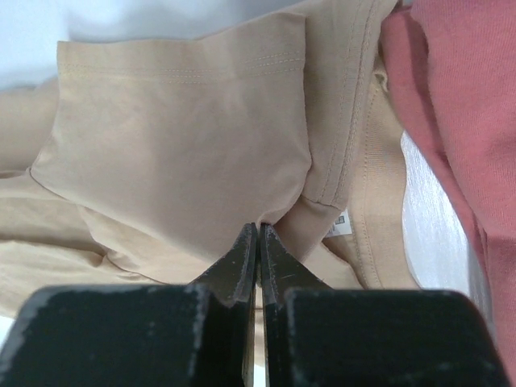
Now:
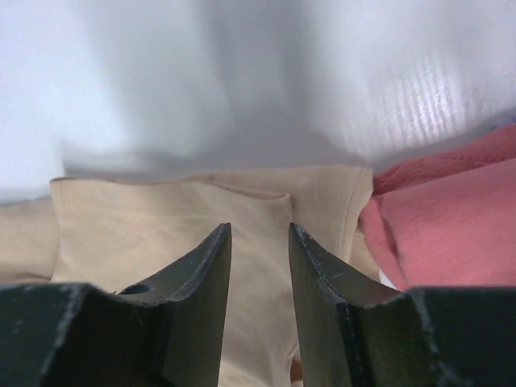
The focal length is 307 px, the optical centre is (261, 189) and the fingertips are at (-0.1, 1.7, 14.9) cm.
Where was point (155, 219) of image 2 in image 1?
[154, 84]
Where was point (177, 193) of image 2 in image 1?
[182, 50]
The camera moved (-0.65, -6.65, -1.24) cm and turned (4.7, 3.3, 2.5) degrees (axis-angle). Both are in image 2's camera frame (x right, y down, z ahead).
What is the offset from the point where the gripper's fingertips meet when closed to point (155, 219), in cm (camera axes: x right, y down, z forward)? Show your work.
In image 1: (154, 84)
Lens distortion: small
With the camera's turn undone = (154, 84) rotated by (-4.7, -3.3, -2.5) degrees = (133, 115)
Disparity in y = 115 - 219 = -104 px
Pixels from centre = 115 - 189 = -74 px
Depth = (focal length * move down - pixels from centre * move ahead) / disparity = (307 * (-6.65) - (-74) * (-1.24)) / (-104) = (-2041.55 - 91.76) / (-104) = -2133.31 / (-104) = 20.5 cm
Right of the camera ≈ -7.2 cm
Down from the camera ≈ 2.1 cm
Offset = (right, down, depth) - fingertips = (-7.2, 2.1, 20.5) - (-0.1, 1.7, 14.9) = (-7.1, 0.4, 5.6) cm
Between the fingers? no
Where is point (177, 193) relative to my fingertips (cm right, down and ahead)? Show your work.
In image 1: (182, 50)
Lens distortion: small
With the camera's turn undone = (182, 50) rotated by (-4.7, -3.3, -2.5) degrees = (160, 81)
Disparity in y = 81 - 193 = -112 px
Pixels from centre = 81 - 189 = -108 px
Depth = (focal length * move down - pixels from centre * move ahead) / disparity = (307 * (-6.65) - (-108) * (-1.24)) / (-112) = (-2041.55 - 133.92) / (-112) = -2175.47 / (-112) = 19.4 cm
Right of the camera = (x - centre x) * depth / focal length = (177 - 261) * 19.4 / 307 = -5.3 cm
Down from the camera = (y - centre y) * depth / focal length = (193 - 189) * 19.4 / 307 = 0.3 cm
Offset = (right, down, depth) - fingertips = (-5.3, 0.3, 19.4) - (-0.1, 1.7, 14.9) = (-5.2, -1.4, 4.5) cm
Between the fingers? no
